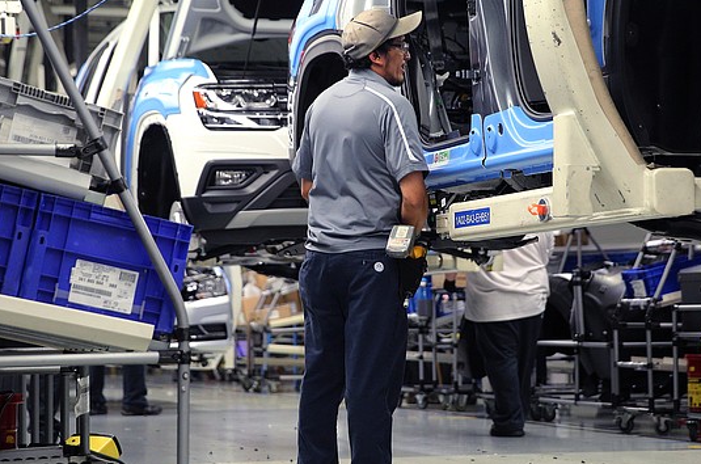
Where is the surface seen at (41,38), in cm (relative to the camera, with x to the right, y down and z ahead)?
(-87, -54, 368)

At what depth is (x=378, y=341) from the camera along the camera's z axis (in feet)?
15.6

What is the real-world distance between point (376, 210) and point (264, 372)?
10502 millimetres

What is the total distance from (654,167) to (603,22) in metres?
0.49

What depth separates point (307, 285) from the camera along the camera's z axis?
498cm

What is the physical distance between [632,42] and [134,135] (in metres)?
5.29

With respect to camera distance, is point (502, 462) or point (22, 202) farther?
point (502, 462)

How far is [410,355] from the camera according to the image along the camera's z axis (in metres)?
11.2

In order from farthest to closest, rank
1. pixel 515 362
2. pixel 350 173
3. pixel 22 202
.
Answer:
pixel 515 362 > pixel 350 173 > pixel 22 202

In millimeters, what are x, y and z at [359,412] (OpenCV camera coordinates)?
(33, 650, 4762)

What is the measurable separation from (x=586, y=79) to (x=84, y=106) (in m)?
1.57

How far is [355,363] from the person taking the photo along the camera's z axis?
4.77 metres

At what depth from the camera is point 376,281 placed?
4.75m

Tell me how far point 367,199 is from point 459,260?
10.2ft

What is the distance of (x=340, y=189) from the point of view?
4917 millimetres

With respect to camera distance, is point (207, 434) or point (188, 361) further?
point (207, 434)

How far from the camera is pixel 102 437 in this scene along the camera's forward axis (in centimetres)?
547

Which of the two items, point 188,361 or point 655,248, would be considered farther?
point 655,248

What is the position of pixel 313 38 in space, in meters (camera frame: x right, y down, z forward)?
(-0.18, -0.93, 6.28)

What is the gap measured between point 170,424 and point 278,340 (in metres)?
6.61

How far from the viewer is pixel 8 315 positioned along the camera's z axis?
12.1ft

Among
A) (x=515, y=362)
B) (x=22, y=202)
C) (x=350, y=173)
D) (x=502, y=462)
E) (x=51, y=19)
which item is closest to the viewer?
(x=22, y=202)

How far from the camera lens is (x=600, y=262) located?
36.6 feet
